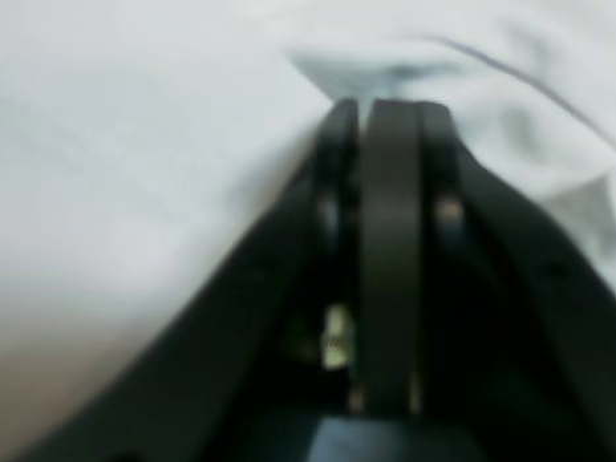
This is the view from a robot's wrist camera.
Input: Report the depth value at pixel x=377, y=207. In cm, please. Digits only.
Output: 9.5
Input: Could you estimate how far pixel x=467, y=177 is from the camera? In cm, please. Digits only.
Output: 9.9
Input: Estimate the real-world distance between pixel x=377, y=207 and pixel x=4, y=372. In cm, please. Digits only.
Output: 6.5
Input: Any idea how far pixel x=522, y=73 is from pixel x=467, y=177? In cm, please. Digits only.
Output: 3.5
